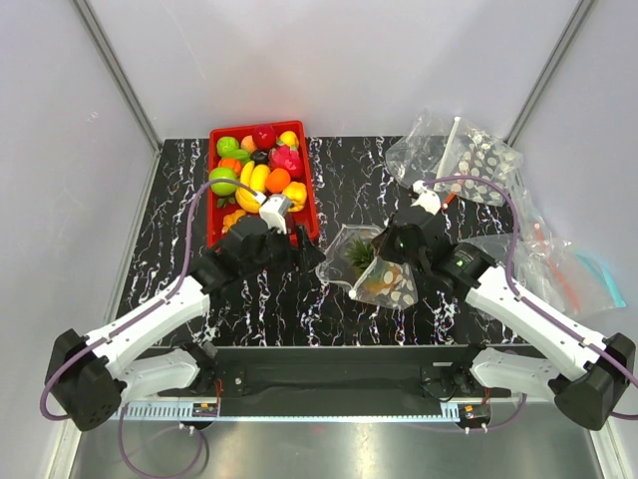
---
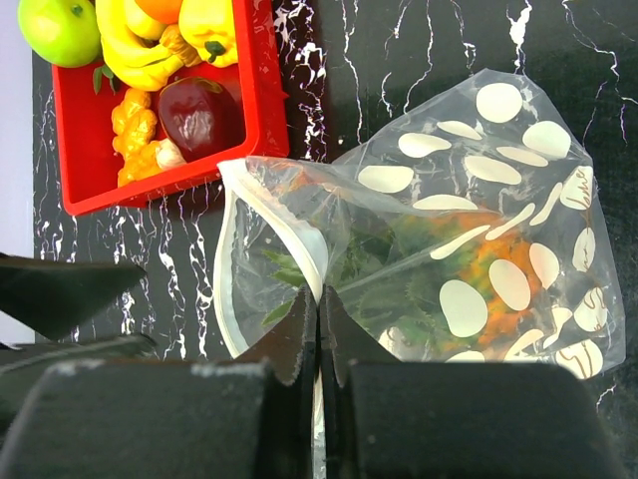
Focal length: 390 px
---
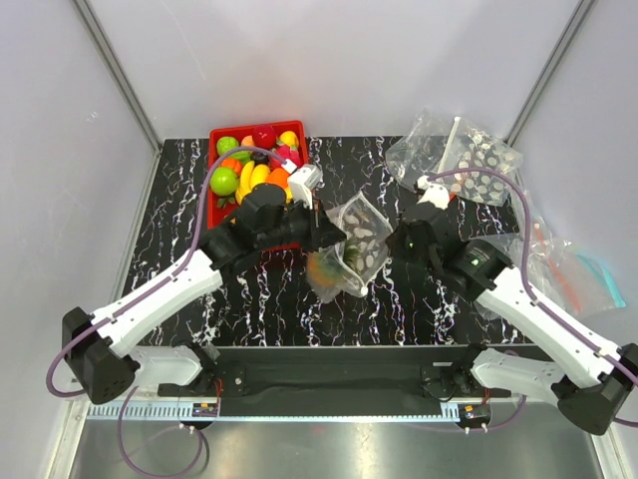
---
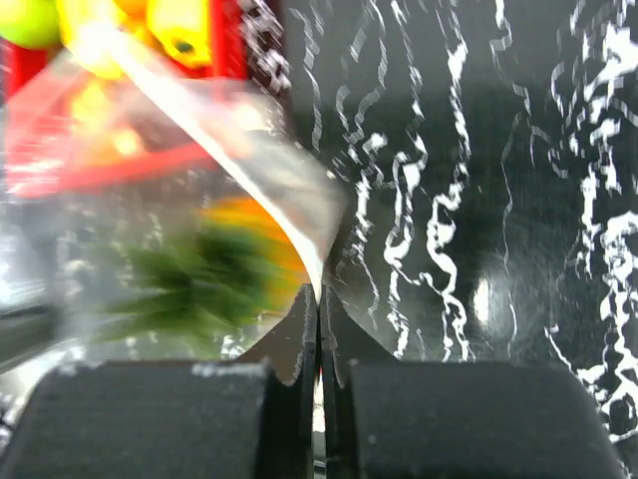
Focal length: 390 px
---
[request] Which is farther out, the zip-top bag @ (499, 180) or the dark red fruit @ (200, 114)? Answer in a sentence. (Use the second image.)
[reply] The dark red fruit, it's more distant.
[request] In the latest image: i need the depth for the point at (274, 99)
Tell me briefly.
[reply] Maybe 0.418m.
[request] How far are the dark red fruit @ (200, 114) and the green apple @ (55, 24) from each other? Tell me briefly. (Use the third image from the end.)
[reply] Roughly 0.209m.
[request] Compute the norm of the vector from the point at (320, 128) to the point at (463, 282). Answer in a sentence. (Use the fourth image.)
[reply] It's about 0.205m.
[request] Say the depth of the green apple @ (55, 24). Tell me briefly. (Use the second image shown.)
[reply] Estimated at 0.413m.
